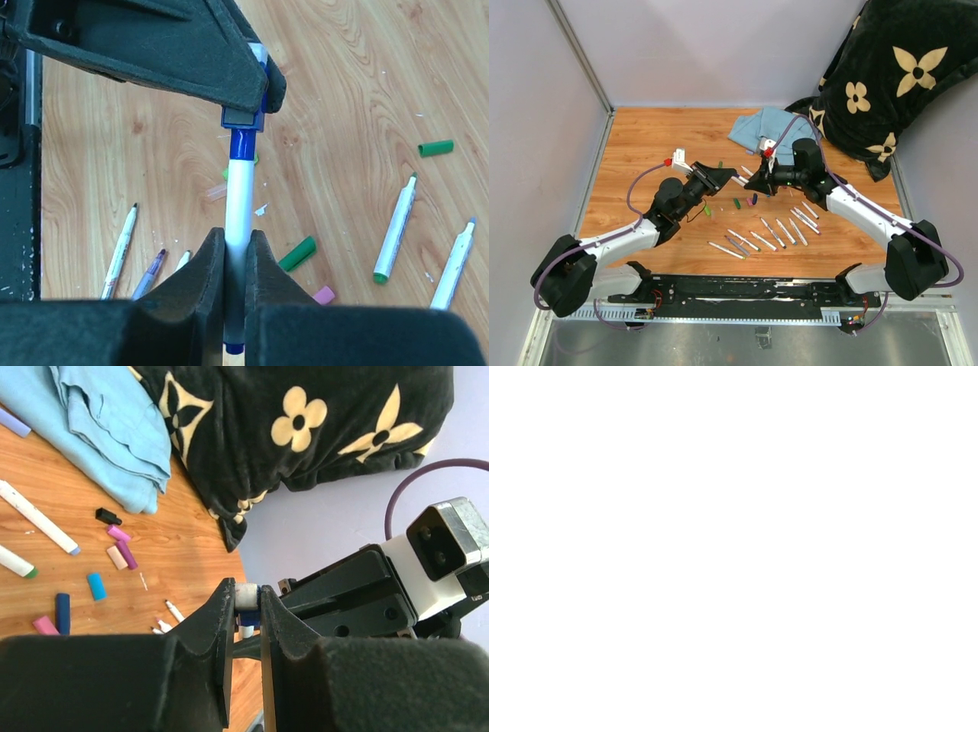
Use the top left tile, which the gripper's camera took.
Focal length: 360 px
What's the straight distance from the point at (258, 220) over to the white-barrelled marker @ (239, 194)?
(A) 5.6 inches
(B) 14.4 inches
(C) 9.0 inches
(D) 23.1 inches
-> C
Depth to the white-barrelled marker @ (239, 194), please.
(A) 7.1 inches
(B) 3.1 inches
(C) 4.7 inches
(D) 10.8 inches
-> C
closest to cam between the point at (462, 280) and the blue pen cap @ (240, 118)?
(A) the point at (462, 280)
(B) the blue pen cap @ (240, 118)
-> B
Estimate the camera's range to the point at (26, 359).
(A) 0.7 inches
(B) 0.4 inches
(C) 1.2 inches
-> C
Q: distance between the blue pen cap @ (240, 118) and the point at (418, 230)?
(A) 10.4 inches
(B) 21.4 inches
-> A
